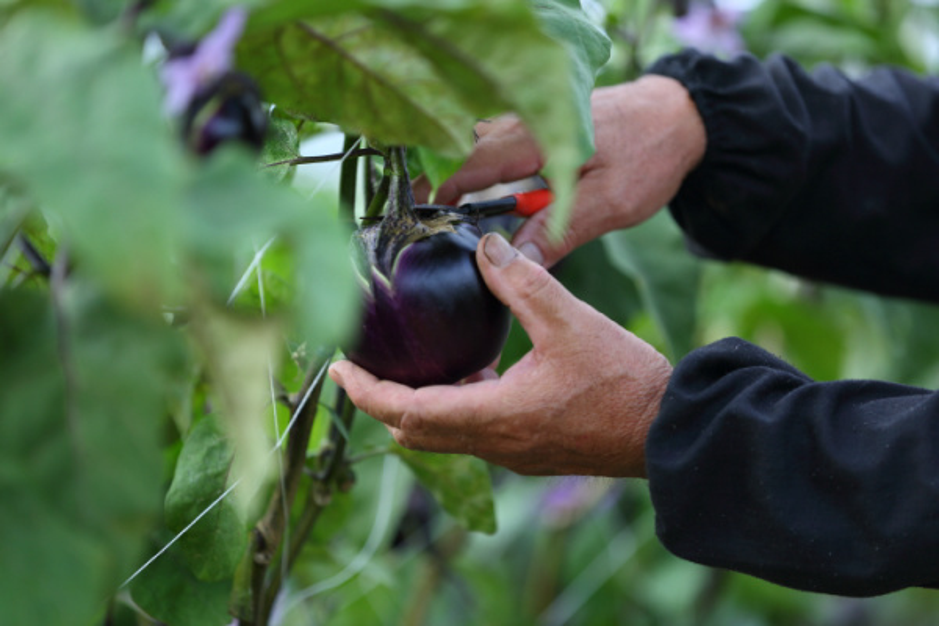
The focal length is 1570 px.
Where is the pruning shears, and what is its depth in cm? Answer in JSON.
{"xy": [500, 205], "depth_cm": 99.3}
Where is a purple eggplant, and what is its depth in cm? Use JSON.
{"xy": [424, 296], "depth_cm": 82.1}
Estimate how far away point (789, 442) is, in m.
0.92
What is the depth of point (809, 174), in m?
1.29
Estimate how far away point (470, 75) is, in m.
0.64
